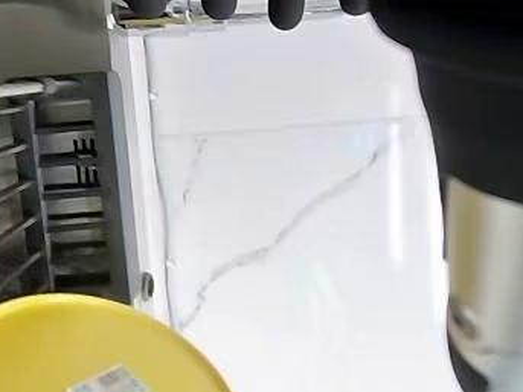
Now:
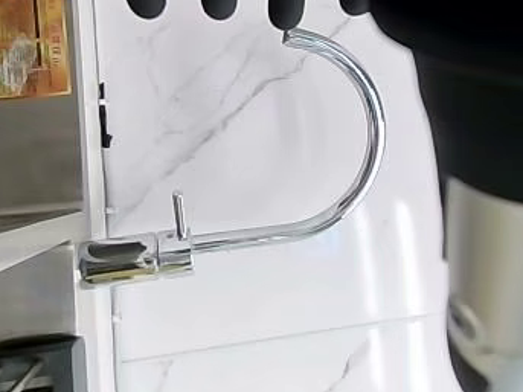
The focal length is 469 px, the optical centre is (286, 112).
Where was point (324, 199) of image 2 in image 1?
out of view
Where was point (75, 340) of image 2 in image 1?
[110, 72]
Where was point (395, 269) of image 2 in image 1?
hidden
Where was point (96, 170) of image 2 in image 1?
out of view
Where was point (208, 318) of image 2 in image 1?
[240, 103]
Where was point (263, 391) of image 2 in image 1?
[291, 173]
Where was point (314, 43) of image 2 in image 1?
out of view
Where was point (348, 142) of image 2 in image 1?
out of view
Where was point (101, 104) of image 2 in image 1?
out of view
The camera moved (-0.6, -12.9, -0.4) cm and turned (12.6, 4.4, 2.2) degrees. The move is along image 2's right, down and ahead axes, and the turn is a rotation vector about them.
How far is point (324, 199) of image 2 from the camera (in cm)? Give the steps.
Match in image 1: out of view, so can't triangulate
Depth ≈ 60.4 cm
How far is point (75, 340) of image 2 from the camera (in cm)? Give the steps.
Match in image 1: (110, 72)
Lens distortion: small
Corrected for the turn = (110, 72) rotated by (-12.6, -4.4, -2.2) degrees = (67, 184)
Disparity in y = 184 − 340 = -156 px
Pixels from centre = 184 − 112 = 72 px
Depth = (focal length × move down − pixels from centre × move ahead) / disparity = (469 × (-12.9) − 72 × (-0.4)) / (-156) = (-6050.1 − (-28.8)) / (-156) = -6021.3 / (-156) = 38.6 cm
